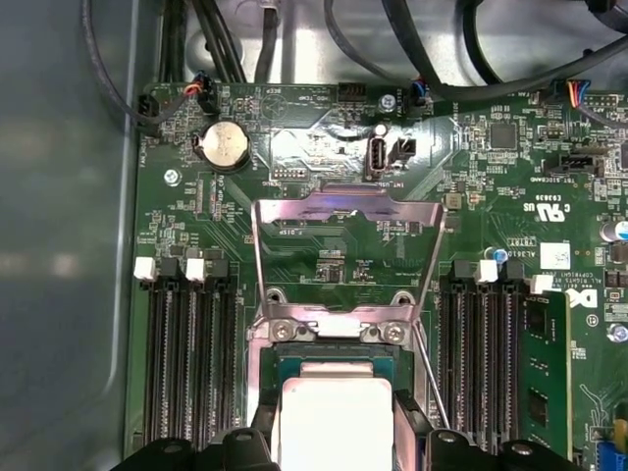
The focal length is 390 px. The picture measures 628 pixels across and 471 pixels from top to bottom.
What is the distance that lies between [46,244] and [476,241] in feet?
0.53

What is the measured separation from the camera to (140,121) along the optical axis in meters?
0.16

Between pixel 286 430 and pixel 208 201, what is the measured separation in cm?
9.9

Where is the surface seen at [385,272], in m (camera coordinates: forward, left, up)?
(0.168, -0.031, -0.014)

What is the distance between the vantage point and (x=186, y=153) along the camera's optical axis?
0.17 m

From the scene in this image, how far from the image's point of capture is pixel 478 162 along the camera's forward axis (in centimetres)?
17.1

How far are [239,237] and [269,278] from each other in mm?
22

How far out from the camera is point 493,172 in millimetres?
171

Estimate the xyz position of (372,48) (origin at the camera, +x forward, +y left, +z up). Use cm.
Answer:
(18.9, -2.8, 9.4)

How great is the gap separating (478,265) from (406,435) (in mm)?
69

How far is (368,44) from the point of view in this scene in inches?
7.46

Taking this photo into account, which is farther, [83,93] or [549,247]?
[549,247]

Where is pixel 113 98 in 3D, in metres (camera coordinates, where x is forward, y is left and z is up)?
(0.146, 0.076, 0.054)

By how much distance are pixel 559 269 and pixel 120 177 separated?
193 millimetres

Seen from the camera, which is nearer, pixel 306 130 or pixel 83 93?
pixel 83 93

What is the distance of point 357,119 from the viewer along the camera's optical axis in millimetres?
173

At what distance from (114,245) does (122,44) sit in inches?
3.31

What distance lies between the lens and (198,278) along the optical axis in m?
0.15

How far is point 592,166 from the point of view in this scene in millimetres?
161

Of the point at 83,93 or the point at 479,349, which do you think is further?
the point at 479,349

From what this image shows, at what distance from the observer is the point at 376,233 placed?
0.17 metres
